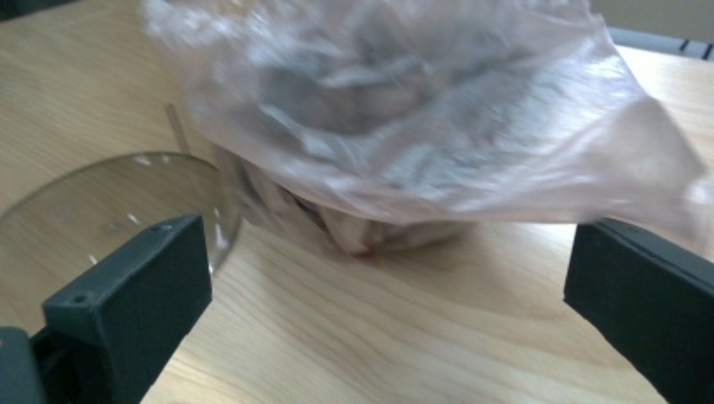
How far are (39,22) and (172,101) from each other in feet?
0.983

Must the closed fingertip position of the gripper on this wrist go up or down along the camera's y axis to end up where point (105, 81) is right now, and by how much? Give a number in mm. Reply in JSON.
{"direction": "up", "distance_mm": 118}

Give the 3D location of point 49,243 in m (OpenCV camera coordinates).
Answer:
(-0.171, 0.023, 0.203)

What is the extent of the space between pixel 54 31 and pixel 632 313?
0.585 metres

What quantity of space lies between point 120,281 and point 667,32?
5.481 ft

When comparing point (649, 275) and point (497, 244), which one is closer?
point (649, 275)

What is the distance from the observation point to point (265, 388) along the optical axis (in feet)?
0.487

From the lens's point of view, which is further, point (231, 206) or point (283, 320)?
point (231, 206)

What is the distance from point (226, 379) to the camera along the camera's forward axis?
0.151 meters

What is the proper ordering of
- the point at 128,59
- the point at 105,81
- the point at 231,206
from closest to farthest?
the point at 231,206, the point at 105,81, the point at 128,59

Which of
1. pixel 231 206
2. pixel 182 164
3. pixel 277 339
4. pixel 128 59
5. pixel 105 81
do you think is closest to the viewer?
pixel 277 339

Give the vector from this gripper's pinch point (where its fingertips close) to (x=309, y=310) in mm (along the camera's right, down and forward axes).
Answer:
(-31, 45, 60)

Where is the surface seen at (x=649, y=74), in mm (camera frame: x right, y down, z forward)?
(270, -117, 334)

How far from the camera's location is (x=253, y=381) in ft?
0.493

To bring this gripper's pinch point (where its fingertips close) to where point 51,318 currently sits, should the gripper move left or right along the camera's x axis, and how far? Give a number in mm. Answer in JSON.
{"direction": "left", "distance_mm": 54}

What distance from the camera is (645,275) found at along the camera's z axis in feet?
0.219

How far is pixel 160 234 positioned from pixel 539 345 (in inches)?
6.20

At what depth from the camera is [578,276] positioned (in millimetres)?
82

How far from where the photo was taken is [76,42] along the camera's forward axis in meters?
0.399

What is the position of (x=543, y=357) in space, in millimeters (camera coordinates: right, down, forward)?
(80, 67, 156)

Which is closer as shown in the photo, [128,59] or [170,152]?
[170,152]

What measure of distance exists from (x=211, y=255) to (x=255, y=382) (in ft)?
0.243

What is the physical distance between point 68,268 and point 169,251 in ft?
0.548

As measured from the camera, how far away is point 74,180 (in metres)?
0.240

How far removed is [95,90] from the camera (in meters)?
0.324

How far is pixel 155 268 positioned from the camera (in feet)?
0.219

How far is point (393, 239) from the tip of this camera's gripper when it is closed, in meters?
0.079
